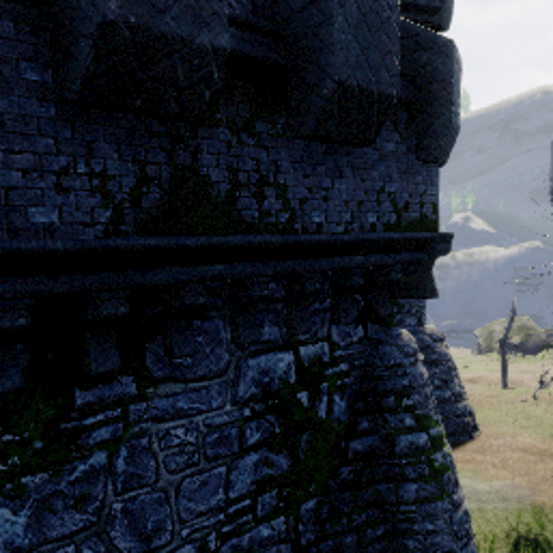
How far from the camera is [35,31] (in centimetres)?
638

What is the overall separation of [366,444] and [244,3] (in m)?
13.1

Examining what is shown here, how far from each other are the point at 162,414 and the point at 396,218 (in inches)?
182

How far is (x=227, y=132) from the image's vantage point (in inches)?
313

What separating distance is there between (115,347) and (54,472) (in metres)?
1.33

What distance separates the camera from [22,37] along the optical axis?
6.31 meters

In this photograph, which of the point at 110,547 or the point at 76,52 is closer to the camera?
the point at 76,52

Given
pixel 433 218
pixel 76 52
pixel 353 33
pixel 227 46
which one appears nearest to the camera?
pixel 76 52

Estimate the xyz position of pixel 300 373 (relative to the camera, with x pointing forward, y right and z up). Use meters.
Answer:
(9.82, 0.40, -1.38)

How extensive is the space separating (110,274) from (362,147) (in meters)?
4.26

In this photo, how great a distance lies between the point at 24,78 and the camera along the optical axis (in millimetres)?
6339

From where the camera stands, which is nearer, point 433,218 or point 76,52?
point 76,52

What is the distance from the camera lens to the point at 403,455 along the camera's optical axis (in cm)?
1077

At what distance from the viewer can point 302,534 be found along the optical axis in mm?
10033

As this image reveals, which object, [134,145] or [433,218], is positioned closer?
[134,145]

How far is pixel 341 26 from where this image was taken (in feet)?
26.7

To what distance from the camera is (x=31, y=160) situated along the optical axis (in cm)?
640

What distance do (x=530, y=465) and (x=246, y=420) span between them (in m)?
11.6

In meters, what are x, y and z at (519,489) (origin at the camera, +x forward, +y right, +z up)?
(15.80, 5.96, -5.20)

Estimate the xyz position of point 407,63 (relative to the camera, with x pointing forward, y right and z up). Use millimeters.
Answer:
(10728, 2123, 3336)

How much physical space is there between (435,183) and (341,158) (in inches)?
101

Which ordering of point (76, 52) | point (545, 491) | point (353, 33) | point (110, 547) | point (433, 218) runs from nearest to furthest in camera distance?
point (76, 52) → point (110, 547) → point (353, 33) → point (433, 218) → point (545, 491)

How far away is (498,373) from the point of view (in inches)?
1821
